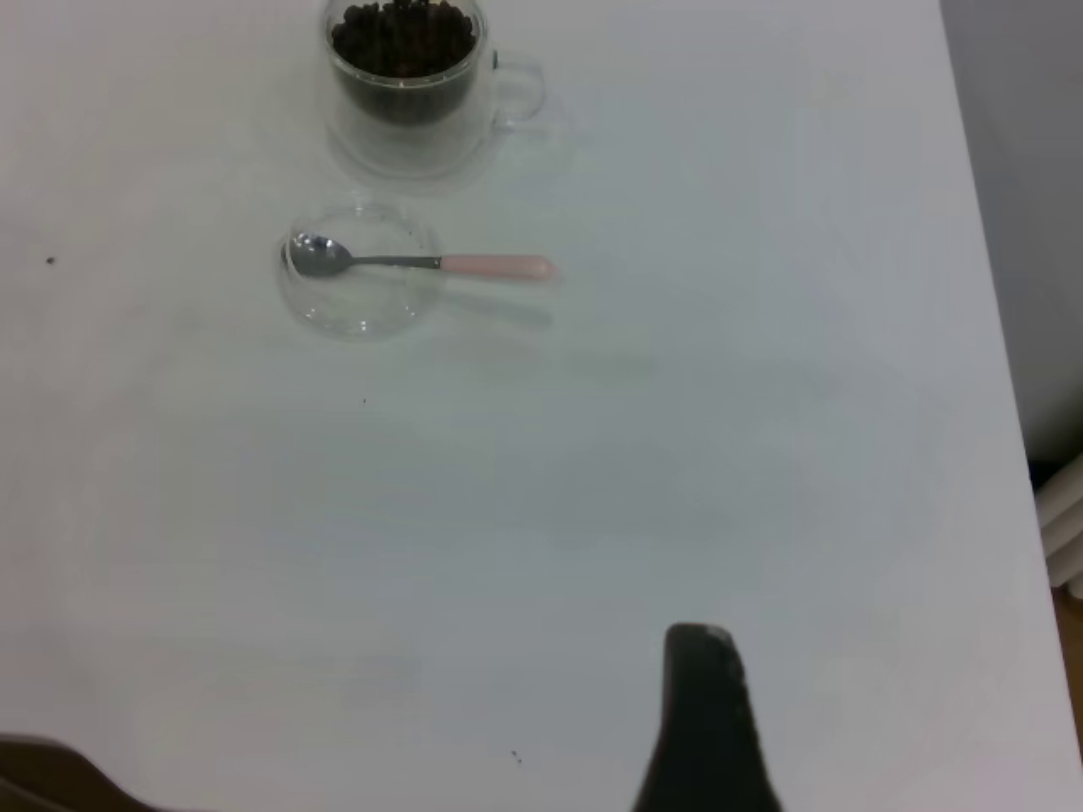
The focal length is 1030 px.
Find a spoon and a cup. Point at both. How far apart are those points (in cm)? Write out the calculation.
Spoon: pixel (322, 257), depth: about 54.7 cm
Cup: pixel (403, 127), depth: about 57.4 cm
Gap in the image plane: about 8.6 cm
Depth gap = 57.4 - 54.7 = 2.7 cm
Distance = sqrt(gap in the image plane^2 + depth gap^2) = sqrt(8.6^2 + 2.7^2) = 9.0 cm
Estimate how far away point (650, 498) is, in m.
0.50
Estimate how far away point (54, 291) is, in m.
0.53
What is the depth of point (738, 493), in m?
0.50
